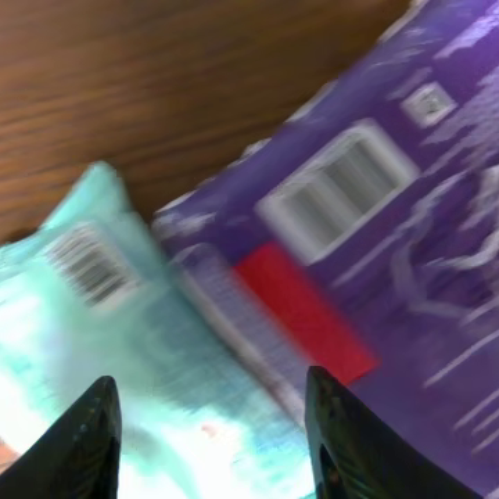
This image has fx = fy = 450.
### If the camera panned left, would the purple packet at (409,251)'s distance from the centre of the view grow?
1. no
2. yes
2

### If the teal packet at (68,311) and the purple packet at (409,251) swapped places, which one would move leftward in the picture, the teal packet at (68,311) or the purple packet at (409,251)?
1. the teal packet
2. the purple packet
2

